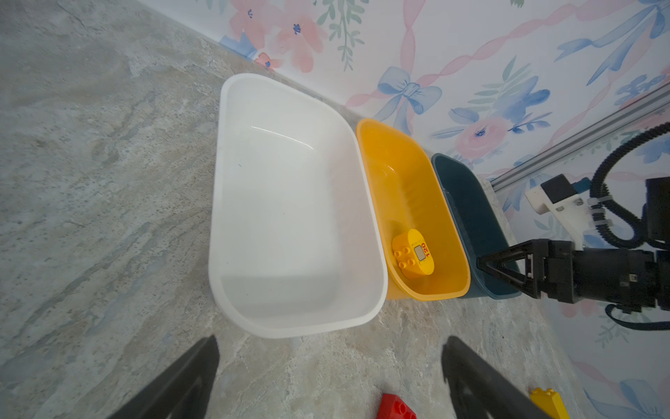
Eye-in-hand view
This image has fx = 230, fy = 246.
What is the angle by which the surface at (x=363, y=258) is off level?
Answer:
86 degrees.
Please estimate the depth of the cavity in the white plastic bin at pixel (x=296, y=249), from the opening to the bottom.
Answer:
6.3 cm.
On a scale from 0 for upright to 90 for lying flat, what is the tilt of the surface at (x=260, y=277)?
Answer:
90 degrees.
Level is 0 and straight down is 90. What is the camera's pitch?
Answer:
46 degrees.
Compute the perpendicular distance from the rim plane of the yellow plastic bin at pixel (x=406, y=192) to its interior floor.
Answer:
6.3 cm.
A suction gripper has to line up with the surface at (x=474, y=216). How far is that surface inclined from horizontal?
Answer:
87 degrees.
